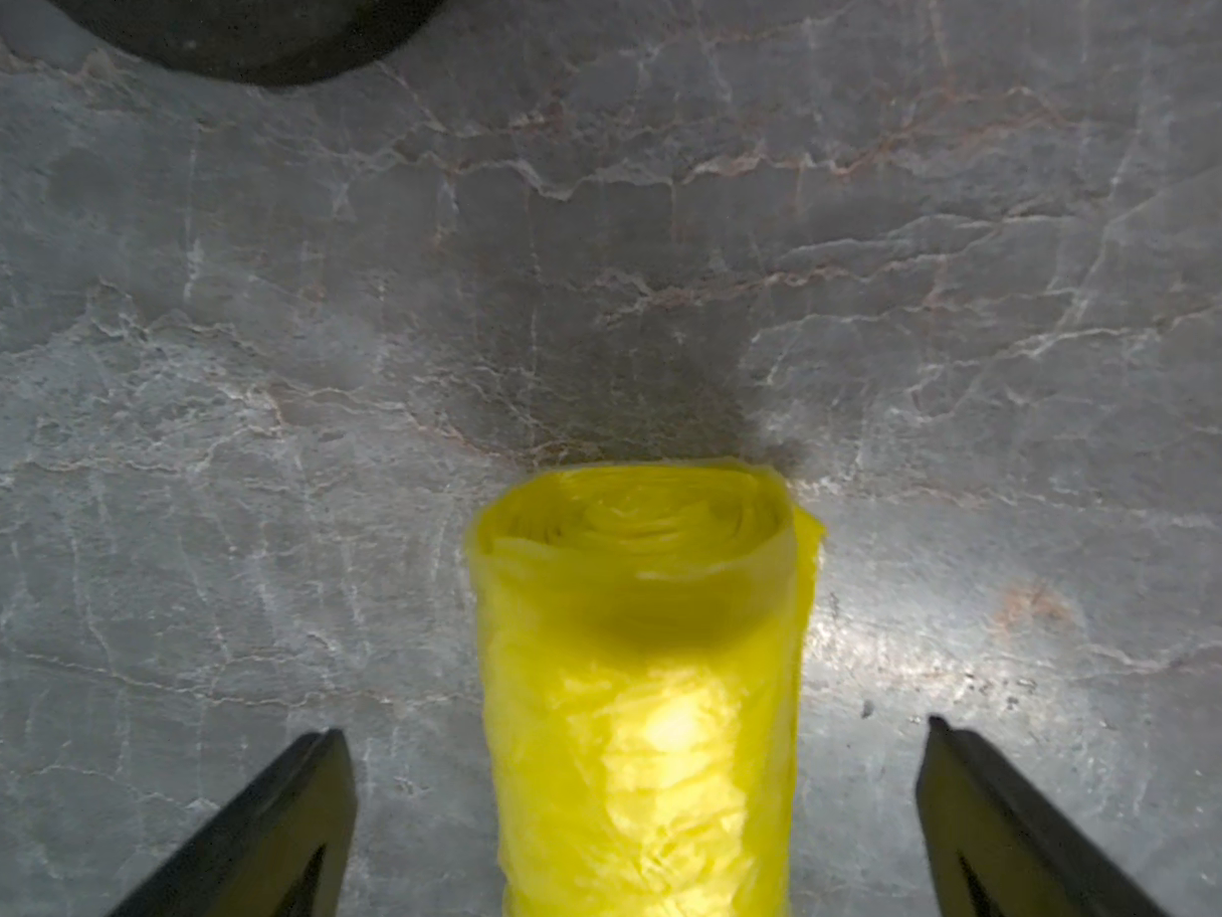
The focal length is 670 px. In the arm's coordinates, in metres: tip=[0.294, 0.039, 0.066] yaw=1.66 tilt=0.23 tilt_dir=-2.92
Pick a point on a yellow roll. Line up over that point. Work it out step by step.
Yellow roll: pixel (644, 571)
Where the gripper would land: (625, 706)
Offset right in the picture ≈ 0.003 m
Offset up in the picture ≈ 0.020 m
Picture right, in the arm's axes = (cos(yaw), sin(yaw)) = (cos(1.66), sin(1.66)) = (-0.089, 0.996)
Picture up, in the arm's axes = (-sin(yaw), cos(yaw)) = (-0.996, -0.089)
Move = offset right · picture right + offset up · picture up = 0.003 · (-0.089, 0.996) + 0.020 · (-0.996, -0.089) = (-0.020, 0.001) m
Target = tip + move = (0.294, 0.039) + (-0.020, 0.001) = (0.274, 0.040) m
Distance to move = √((-0.020)² + 0.001²) = 0.02002 m
Lined up already (within 0.02 m)? 0.02002 ≥ 0.02, so no
